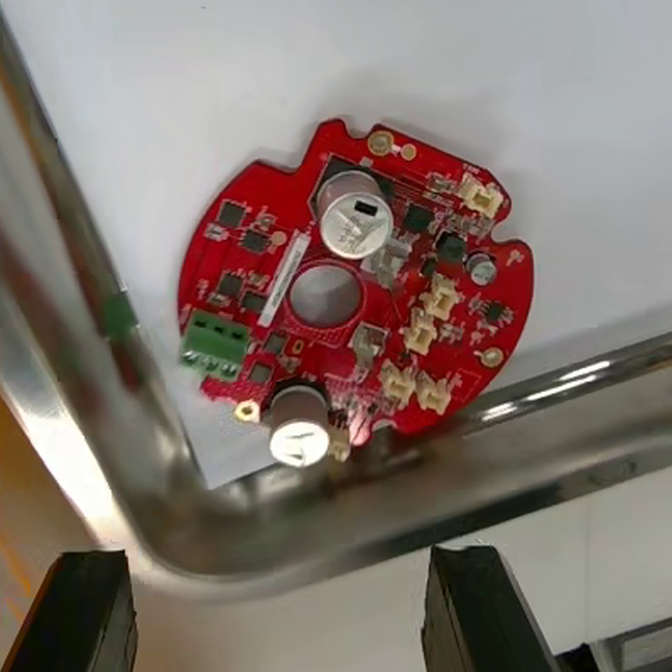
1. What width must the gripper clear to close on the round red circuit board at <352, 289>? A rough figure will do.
9 cm
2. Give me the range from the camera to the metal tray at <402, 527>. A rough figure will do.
19 cm
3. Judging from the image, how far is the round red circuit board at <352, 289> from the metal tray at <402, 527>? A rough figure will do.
7 cm
